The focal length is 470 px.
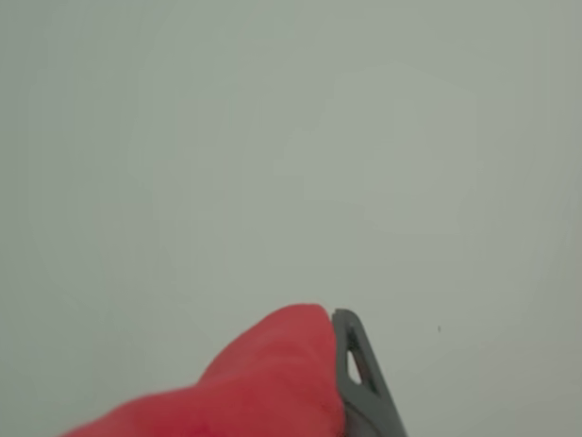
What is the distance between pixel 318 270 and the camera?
1.770ft

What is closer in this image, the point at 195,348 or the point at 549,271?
the point at 549,271

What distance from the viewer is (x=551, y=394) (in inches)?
17.71

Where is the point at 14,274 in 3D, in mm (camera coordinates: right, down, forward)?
(-382, 79, 659)

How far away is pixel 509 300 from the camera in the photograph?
0.47m

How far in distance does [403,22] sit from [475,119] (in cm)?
13.0

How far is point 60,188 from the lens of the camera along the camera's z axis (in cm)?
65.5

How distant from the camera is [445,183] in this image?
498mm

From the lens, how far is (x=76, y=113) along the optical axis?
649 mm

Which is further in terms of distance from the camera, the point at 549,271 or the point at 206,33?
the point at 206,33

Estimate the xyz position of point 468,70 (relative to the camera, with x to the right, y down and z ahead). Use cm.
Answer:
(18.5, -15.4, 49.5)

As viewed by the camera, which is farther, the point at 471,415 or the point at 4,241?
the point at 4,241

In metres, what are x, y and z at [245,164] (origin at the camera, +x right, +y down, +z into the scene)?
(-0.054, -0.062, 0.573)

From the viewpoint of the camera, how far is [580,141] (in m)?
0.46

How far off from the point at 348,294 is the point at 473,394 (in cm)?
18.0

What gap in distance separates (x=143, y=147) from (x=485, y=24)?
1.377 ft

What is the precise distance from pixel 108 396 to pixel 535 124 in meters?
0.62

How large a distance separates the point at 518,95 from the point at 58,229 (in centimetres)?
59.3

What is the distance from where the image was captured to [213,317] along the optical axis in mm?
578

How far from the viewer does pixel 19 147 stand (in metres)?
0.67
